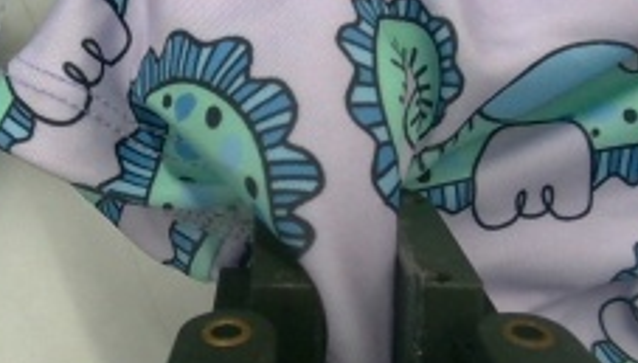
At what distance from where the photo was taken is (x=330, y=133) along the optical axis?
7.8 cm

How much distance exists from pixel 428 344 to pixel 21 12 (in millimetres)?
283

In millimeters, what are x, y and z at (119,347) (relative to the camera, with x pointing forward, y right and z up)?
(195, -65, -54)

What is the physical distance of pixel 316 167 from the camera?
0.253 feet

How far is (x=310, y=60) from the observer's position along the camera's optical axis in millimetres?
80

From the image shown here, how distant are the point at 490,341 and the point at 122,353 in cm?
15.5

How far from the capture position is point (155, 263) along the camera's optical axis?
0.681 ft

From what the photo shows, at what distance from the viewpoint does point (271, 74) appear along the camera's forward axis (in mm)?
80

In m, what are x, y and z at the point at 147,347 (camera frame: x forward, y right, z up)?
(0.193, -0.056, -0.054)

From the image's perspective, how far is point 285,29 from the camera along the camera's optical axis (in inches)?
3.20

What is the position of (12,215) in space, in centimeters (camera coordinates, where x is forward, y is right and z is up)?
(22.9, -11.9, -1.3)

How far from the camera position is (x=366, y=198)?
7.8 centimetres

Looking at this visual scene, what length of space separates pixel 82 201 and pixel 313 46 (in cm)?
17.2

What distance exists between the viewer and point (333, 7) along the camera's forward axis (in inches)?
3.22

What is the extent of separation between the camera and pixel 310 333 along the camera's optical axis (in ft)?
0.25
